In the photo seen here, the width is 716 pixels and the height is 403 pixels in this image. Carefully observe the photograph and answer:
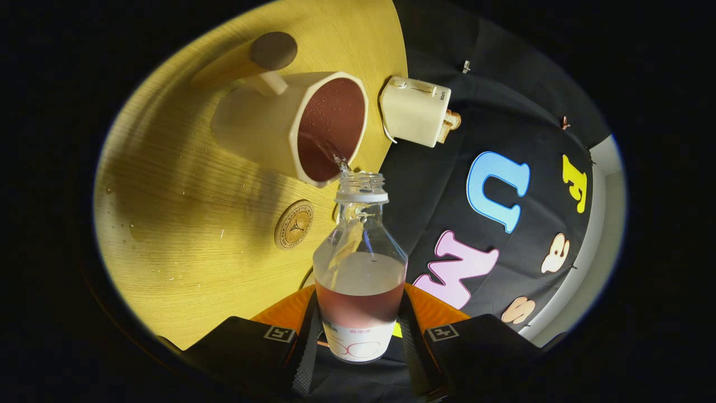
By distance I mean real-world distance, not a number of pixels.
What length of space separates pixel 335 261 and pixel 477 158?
2.401 feet

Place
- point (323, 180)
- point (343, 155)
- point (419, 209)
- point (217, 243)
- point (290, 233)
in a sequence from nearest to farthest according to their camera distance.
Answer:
point (323, 180) → point (343, 155) → point (217, 243) → point (290, 233) → point (419, 209)

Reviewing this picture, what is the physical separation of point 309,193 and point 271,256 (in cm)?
11.2

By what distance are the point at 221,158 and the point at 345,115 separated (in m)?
0.103

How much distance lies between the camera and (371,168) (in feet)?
1.857

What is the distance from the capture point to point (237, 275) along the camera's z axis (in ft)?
0.525

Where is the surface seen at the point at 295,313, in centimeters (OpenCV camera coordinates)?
(-4.2, 7.4, 9.0)

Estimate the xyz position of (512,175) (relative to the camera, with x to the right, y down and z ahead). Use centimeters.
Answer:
(61.8, -15.8, 56.1)

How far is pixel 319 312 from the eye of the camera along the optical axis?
110 mm

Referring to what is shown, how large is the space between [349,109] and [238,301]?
26.5 cm

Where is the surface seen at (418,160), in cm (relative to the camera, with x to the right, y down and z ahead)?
(20.6, -20.7, 64.8)

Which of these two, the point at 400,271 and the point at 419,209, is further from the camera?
the point at 419,209

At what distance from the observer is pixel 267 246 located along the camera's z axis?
0.200 m

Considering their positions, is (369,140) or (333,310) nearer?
(333,310)

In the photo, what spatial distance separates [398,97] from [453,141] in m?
0.414

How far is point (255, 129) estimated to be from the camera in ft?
0.181

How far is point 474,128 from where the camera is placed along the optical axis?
599 millimetres

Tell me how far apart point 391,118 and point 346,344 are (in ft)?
1.605

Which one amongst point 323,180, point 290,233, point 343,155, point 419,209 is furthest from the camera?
point 419,209

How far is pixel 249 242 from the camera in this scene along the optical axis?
17.0cm

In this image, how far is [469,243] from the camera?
1.977 feet

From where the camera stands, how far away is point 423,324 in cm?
7.7
